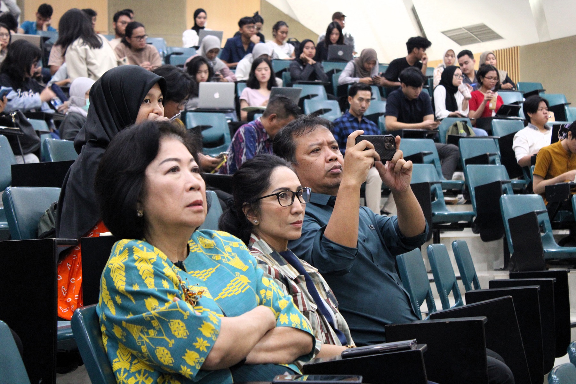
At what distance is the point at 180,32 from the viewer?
12.0 metres

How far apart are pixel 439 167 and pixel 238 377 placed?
4019 millimetres

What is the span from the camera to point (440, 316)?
176 centimetres

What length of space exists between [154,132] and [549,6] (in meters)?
8.93

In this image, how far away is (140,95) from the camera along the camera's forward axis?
1.87m

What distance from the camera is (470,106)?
6609mm

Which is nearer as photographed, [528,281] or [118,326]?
[118,326]

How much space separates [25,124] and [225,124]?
6.51ft

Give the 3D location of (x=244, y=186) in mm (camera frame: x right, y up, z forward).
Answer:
(-124, 16, 1662)

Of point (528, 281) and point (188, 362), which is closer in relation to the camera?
point (188, 362)

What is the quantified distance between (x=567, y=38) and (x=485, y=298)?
8275mm

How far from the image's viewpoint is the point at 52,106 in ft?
16.6

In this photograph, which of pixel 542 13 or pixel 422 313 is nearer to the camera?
pixel 422 313

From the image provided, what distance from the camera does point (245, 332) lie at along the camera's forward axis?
1123 mm

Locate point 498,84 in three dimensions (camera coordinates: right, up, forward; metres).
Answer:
(2.83, 1.44, 7.78)

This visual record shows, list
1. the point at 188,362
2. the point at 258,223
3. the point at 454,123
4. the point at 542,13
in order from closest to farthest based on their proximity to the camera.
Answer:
the point at 188,362, the point at 258,223, the point at 454,123, the point at 542,13

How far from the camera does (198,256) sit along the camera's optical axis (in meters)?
1.26

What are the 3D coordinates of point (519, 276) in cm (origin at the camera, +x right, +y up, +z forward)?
(105, -38, 262)

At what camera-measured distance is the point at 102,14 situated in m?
11.5

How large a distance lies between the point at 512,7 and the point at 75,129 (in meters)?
7.81

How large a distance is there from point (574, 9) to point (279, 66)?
4.55 metres

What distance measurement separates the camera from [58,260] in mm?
1723

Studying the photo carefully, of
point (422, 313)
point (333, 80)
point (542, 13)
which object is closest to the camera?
point (422, 313)
